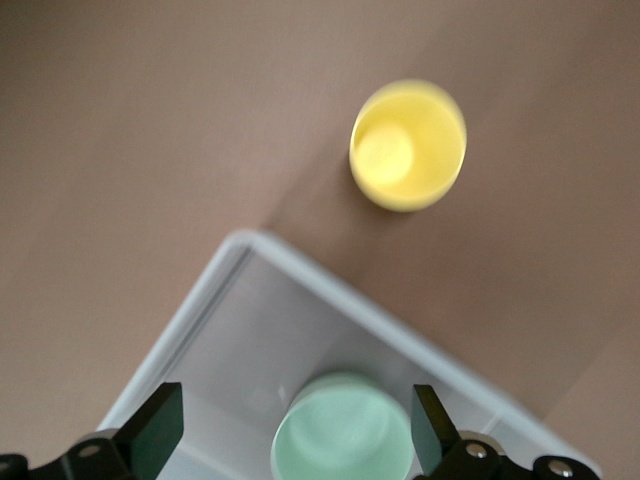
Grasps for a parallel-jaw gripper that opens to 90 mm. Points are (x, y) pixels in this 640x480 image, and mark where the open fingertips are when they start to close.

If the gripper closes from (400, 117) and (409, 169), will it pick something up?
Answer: No

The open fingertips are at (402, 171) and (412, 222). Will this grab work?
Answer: Yes

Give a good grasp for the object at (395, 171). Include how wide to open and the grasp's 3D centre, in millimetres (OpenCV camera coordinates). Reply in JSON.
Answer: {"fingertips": [[379, 132], [433, 220]], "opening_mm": 81, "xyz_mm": [66, -52, 304]}

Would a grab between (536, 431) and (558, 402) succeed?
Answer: No

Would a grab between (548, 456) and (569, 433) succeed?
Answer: Yes

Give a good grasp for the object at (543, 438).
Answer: [[521, 453], [558, 416]]

